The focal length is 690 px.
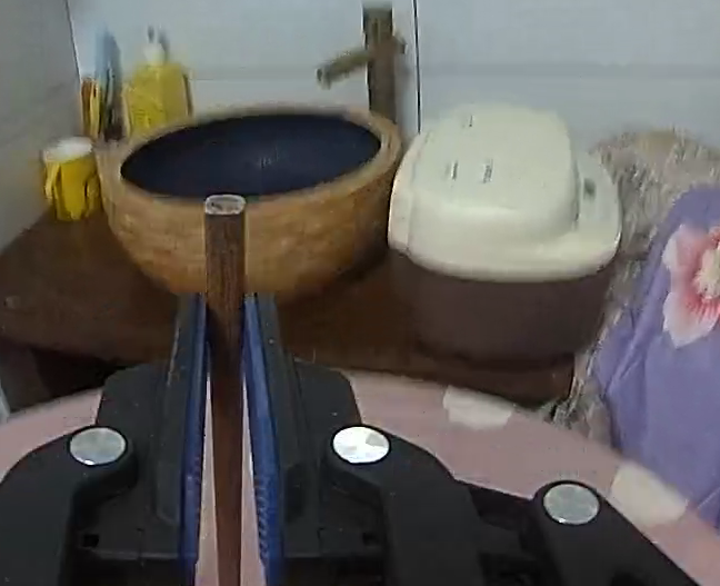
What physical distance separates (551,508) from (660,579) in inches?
0.66

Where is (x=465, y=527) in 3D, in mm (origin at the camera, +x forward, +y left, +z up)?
(74, -13, -27)

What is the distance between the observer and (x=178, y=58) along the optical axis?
3.469 feet

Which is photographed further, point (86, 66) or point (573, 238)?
point (86, 66)

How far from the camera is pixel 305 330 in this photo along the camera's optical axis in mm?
772

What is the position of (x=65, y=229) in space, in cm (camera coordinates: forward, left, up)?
(100.5, 46.2, 9.0)

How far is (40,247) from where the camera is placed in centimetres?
95.1

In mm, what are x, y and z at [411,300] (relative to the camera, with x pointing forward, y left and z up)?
(693, -52, -9)

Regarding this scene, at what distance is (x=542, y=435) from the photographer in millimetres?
614

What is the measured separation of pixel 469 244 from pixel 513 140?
0.560 ft

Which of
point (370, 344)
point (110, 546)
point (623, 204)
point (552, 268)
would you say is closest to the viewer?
point (110, 546)

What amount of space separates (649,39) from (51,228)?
0.990 metres

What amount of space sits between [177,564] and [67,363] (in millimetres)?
905

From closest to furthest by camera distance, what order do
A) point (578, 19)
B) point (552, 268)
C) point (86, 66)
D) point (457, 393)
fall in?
1. point (552, 268)
2. point (457, 393)
3. point (578, 19)
4. point (86, 66)

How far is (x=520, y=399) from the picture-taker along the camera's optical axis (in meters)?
0.681

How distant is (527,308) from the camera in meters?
0.634

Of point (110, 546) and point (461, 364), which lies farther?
point (461, 364)

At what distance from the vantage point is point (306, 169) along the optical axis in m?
0.963

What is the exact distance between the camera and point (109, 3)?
1018mm

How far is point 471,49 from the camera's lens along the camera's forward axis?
0.992 metres

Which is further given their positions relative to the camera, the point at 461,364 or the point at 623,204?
the point at 623,204

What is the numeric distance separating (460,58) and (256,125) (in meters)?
0.332

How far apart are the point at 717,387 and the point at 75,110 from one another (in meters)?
1.071
